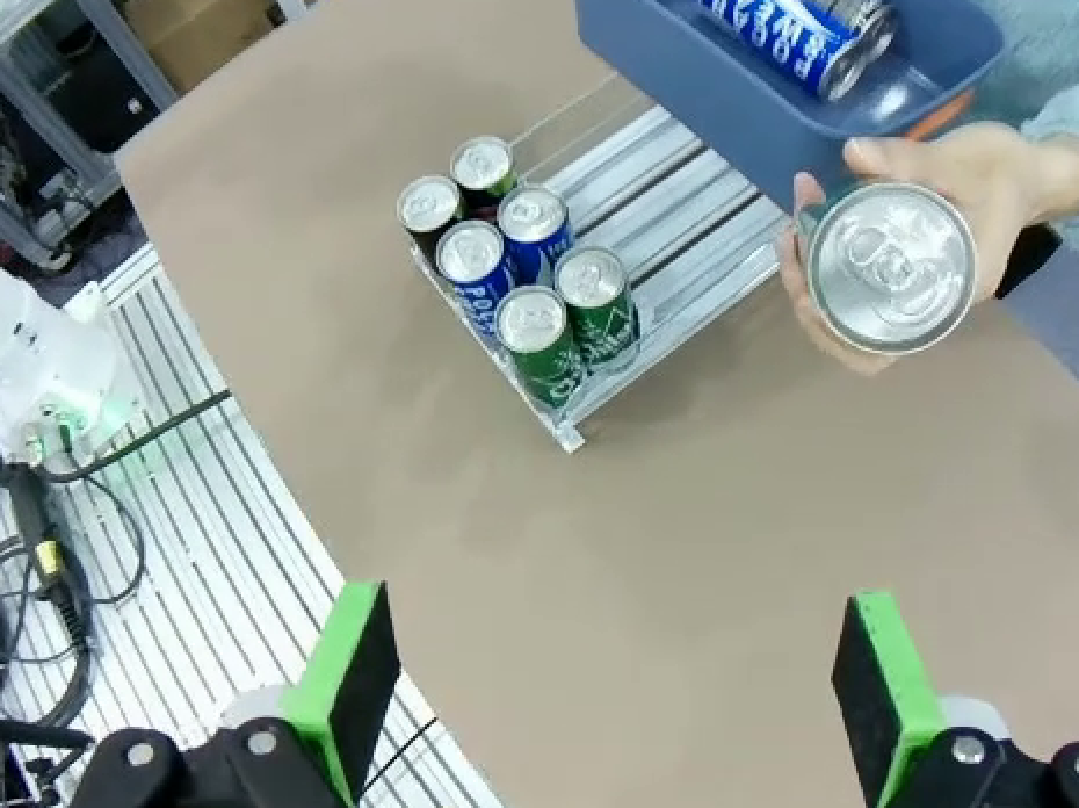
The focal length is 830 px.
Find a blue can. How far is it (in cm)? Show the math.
Location: (472, 249)
Endpoints: (455, 292), (508, 259)
Size in pixels = sqrt((508 - 455)**2 + (292 - 259)**2) = 62 px
Actual size ~ 4.6 cm
Distance = focal length * actual size / size in pixels = 830 * 4.6 / 62 = 61.6 cm
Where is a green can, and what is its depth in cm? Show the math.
Location: (534, 330)
Endpoints: (512, 361), (572, 331)
Size in pixels = sqrt((572 - 512)**2 + (361 - 331)**2) = 67 px
Actual size ~ 4.7 cm
Distance = focal length * actual size / size in pixels = 830 * 4.7 / 67 = 58.2 cm
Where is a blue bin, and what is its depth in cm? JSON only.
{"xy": [641, 19], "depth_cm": 52.9}
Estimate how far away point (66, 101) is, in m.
1.854
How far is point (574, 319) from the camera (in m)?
0.604
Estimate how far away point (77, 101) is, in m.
1.843
